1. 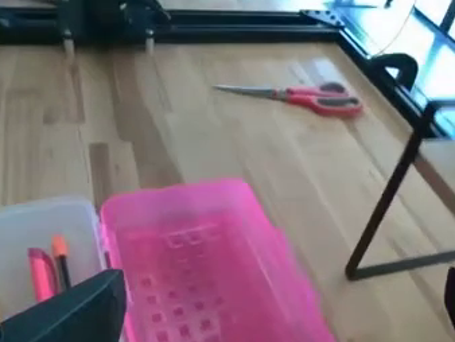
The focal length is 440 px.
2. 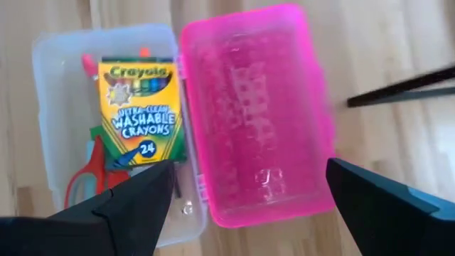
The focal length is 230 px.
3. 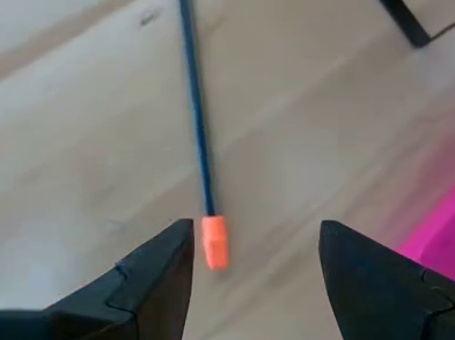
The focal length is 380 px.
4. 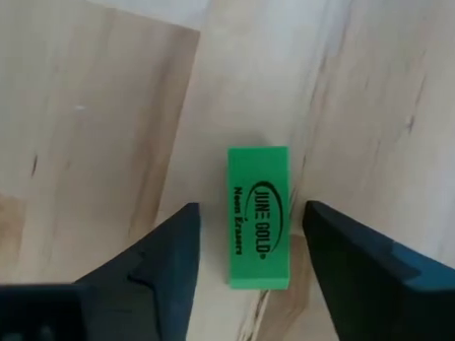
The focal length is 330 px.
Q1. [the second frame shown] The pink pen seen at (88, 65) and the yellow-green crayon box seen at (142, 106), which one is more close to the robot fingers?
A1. yellow-green crayon box

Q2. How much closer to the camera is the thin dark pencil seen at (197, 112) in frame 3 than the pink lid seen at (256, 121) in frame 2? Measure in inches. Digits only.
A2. 3.2

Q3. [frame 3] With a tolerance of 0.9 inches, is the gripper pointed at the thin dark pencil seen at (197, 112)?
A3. No

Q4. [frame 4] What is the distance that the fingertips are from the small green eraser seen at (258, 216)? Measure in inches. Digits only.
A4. 0.6

